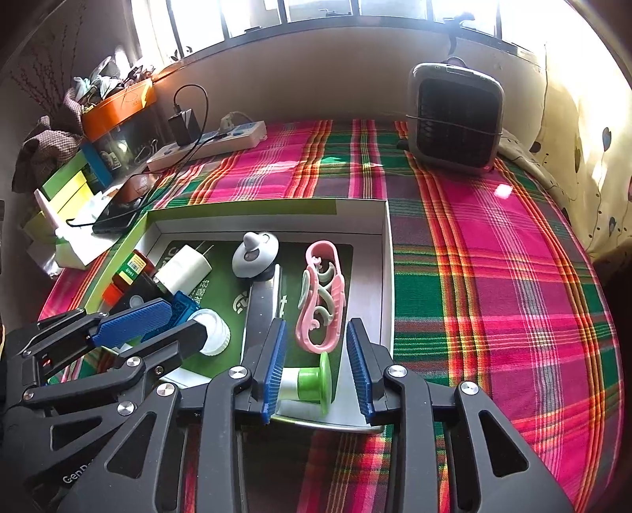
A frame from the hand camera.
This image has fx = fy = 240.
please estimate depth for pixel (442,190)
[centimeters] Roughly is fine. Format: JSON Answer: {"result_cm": 22}
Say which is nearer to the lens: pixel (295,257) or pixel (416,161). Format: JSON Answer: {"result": "pixel (295,257)"}
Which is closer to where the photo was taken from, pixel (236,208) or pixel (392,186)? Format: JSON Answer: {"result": "pixel (236,208)"}
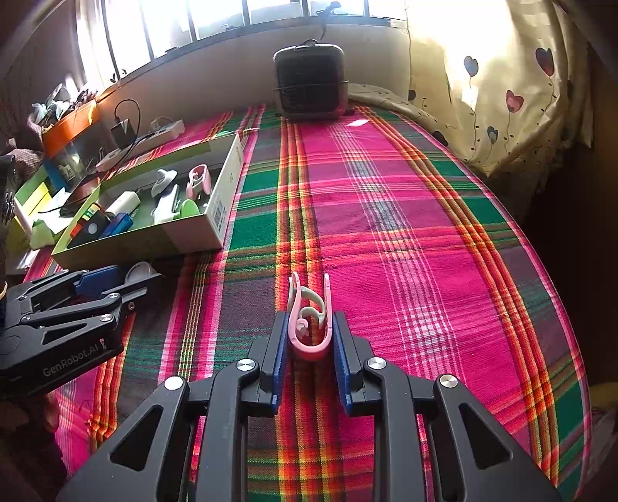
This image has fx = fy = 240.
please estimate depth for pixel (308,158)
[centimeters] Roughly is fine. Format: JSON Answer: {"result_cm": 25}
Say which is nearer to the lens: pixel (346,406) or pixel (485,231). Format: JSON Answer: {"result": "pixel (346,406)"}
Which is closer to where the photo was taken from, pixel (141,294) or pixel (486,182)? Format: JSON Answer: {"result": "pixel (141,294)"}
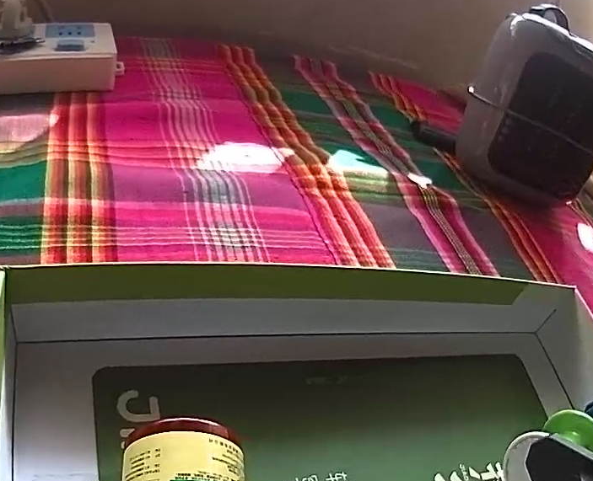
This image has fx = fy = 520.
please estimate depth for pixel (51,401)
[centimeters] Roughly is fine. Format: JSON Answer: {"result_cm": 14}
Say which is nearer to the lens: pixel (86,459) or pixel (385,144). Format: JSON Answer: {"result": "pixel (86,459)"}
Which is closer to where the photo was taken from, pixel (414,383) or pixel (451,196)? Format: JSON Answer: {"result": "pixel (414,383)"}
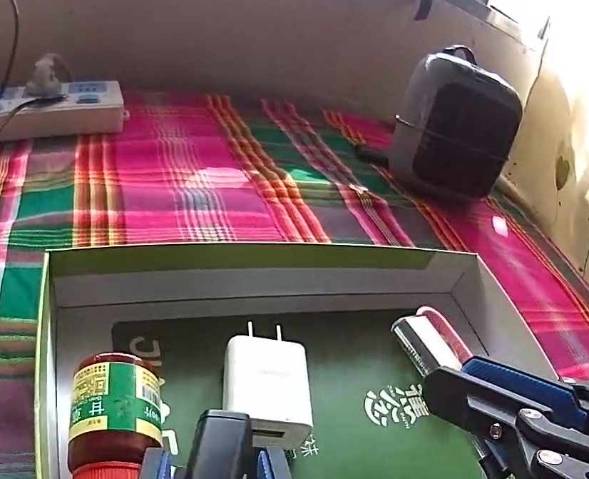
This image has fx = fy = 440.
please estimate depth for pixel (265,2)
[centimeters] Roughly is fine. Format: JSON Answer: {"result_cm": 46}
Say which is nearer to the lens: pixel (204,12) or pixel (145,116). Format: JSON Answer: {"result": "pixel (145,116)"}
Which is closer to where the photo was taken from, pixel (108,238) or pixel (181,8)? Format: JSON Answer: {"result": "pixel (108,238)"}
